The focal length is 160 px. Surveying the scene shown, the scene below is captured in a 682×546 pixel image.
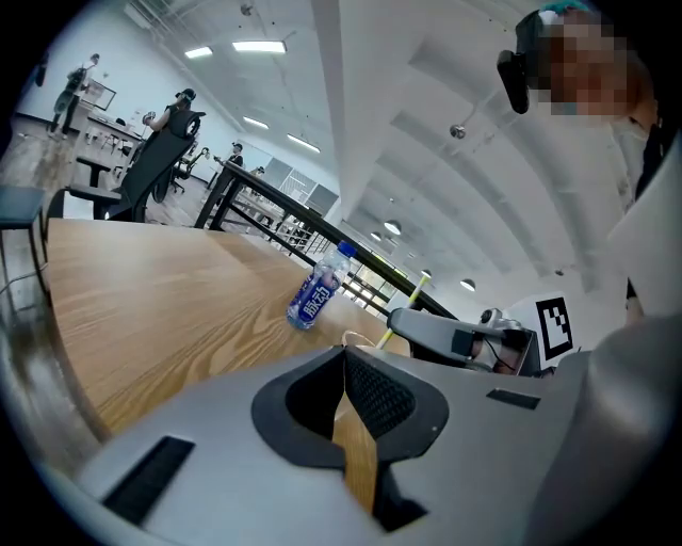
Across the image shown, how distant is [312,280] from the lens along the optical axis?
32.7cm

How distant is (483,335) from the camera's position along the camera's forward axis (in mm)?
109

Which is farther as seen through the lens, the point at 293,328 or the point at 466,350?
the point at 293,328

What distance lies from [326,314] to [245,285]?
260 millimetres

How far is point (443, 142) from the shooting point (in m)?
2.286

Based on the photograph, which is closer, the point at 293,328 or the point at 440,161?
the point at 293,328

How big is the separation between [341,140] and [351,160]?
2.688ft

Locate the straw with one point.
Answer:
[418,291]

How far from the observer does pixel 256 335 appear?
0.246 m

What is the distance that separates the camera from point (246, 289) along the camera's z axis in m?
0.341

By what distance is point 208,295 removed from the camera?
0.788 feet

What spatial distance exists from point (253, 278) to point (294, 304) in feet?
0.514

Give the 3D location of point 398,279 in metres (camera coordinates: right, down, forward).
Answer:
(0.334, 0.054, 0.930)

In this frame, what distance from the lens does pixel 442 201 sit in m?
3.765

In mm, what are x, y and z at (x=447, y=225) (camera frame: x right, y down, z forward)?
(3332, -1444, 4489)

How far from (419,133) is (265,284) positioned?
3863 millimetres

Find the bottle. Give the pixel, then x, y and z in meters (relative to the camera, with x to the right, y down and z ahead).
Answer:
[318,293], at (-0.049, 0.047, 0.324)

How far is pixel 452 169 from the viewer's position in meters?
2.721
